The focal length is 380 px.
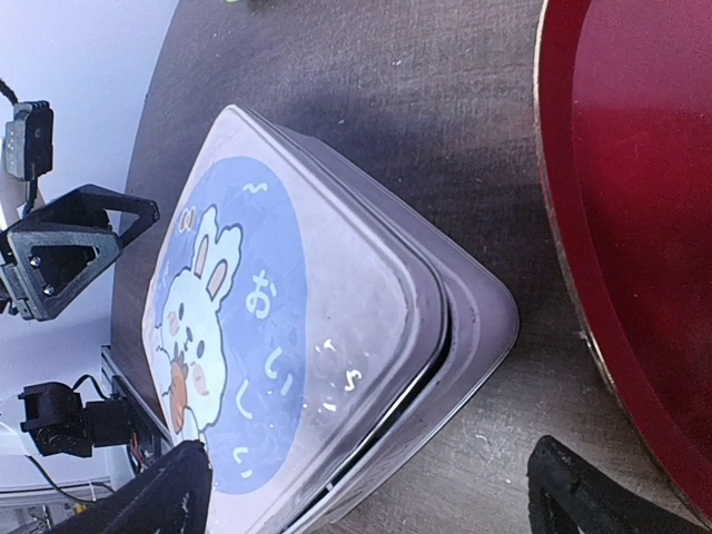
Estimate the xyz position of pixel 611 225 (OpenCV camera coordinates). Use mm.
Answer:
(91, -14, 116)

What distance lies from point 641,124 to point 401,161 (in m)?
0.114

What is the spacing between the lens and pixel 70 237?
18.3cm

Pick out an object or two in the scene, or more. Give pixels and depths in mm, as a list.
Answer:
- red plate [623,223]: 113 mm

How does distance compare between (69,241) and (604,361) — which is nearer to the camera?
(604,361)

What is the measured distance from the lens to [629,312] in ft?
0.360

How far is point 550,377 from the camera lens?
0.424ft

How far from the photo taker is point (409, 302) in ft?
0.313

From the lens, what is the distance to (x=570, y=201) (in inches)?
4.63

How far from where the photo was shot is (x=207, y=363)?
0.508 ft

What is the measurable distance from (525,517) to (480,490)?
0.98 inches

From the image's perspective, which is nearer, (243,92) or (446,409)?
(446,409)

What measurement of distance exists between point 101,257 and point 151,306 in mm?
49

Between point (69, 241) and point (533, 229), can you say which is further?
point (69, 241)

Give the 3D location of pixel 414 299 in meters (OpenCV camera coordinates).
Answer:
(0.013, 0.009, 0.095)

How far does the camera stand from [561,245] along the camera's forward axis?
107 millimetres

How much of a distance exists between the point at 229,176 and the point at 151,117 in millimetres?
435

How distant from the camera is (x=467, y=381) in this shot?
0.121 m
